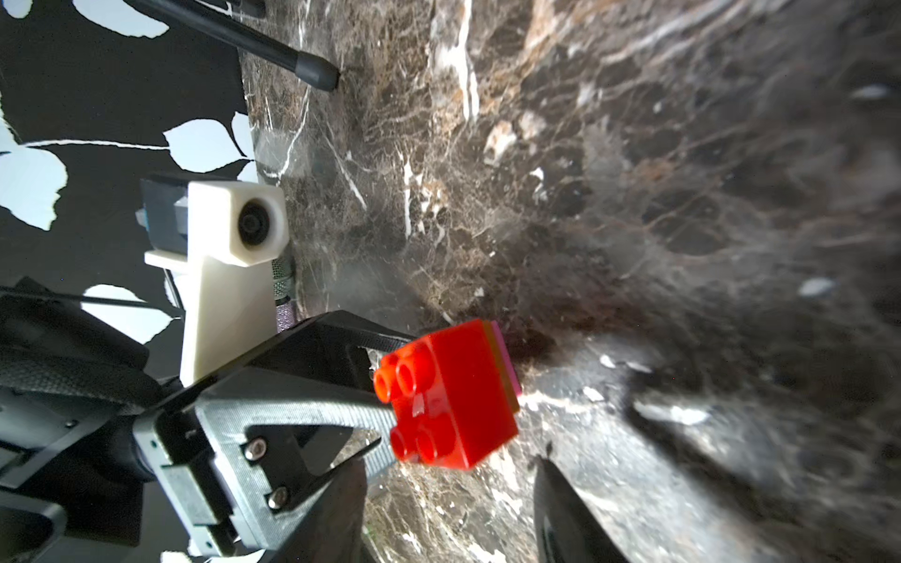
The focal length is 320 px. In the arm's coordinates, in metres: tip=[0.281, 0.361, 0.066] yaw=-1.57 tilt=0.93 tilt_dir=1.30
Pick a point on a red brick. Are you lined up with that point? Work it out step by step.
Red brick: pixel (454, 395)
Spot straight below the gripper: (549, 406)
Error right in the picture ≈ -0.002 m
Error up in the picture ≈ 0.020 m
Picture right, in the arm's axes = (cos(yaw), sin(yaw)) = (cos(-1.57), sin(-1.57)) = (0.001, -1.000)
Picture up, in the arm's axes = (-sin(yaw), cos(yaw)) = (1.000, 0.001)
Move = error right × picture right + error up × picture up = -0.002 × (0.001, -1.000) + 0.020 × (1.000, 0.001) = (0.020, 0.002) m
Goal = tip + move = (0.281, 0.361) + (0.020, 0.002) = (0.301, 0.363) m
Distance to move = √(0.020² + 0.002²) = 0.02010 m
Lined up (within 0.02 m)? 0.02010 ≥ 0.02, so no
